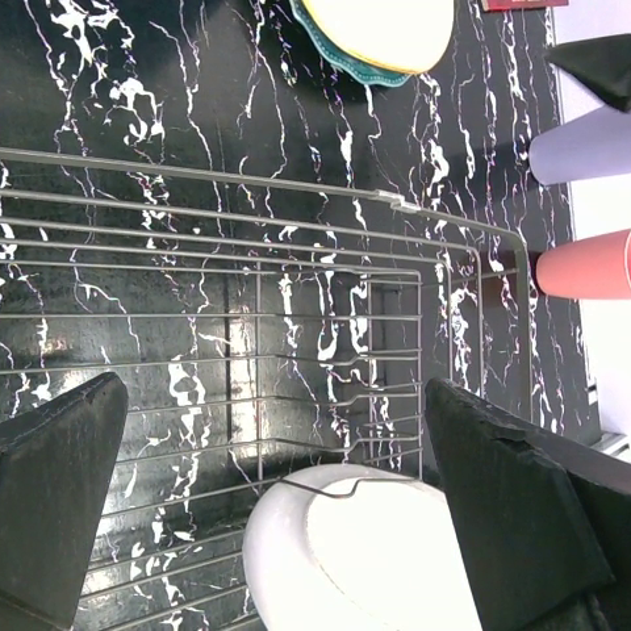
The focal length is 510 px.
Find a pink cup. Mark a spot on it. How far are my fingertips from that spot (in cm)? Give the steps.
Where the fingertips would meet: at (278, 386), depth ≈ 14.9 cm
Pink cup: at (598, 263), depth ≈ 54.6 cm
Ahead = object depth − fingertip depth = 54.6 − 14.9 = 39.7 cm
Right of the fingertips ≈ 34.0 cm
Down from the fingertips ≈ -8.0 cm
Distance = √(ahead² + right² + down²) = √(39.7² + 34.0² + (-8.0)²) = 52.9 cm
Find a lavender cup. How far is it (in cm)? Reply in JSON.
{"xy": [585, 145], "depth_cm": 55.5}
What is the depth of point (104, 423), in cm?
13.0
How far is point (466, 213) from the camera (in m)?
0.55
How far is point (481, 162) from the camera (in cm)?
56.4
